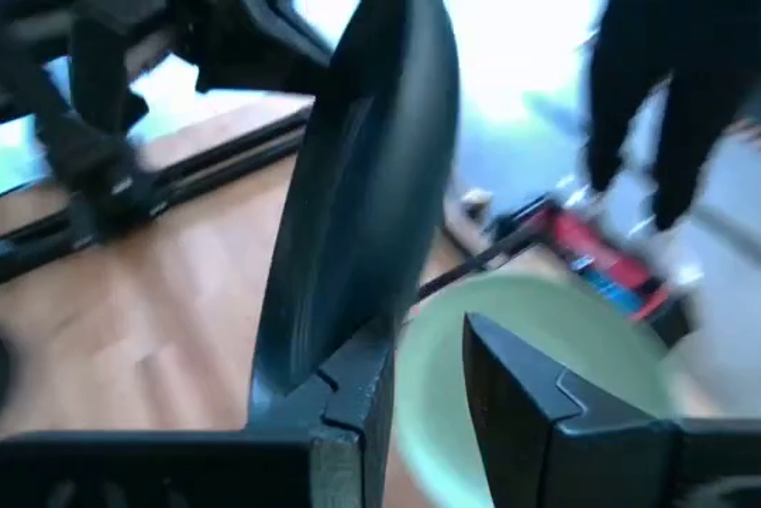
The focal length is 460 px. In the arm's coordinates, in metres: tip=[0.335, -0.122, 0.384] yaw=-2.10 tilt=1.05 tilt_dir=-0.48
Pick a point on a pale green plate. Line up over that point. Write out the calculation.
Pale green plate: at (558, 316)
Where the gripper would land: below the picture
Error right in the picture ≈ 0.110 m
Error up in the picture ≈ 0.136 m
Picture right, in the arm's axes = (cos(yaw), sin(yaw)) = (cos(-2.10), sin(-2.10)) = (-0.505, -0.863)
Picture up, in the arm's axes = (-sin(yaw), cos(yaw)) = (0.863, -0.505)
Move = error right × picture right + error up × picture up = 0.110 × (-0.505, -0.863) + 0.136 × (0.863, -0.505) = (0.062, -0.164) m
Goal = tip + move = (0.335, -0.122) + (0.062, -0.164) = (0.397, -0.286) m
Distance to move = √(0.062² + (-0.164)²) = 0.175 m
Already lined up (within 0.02 m)? 0.175 ≥ 0.02, so no
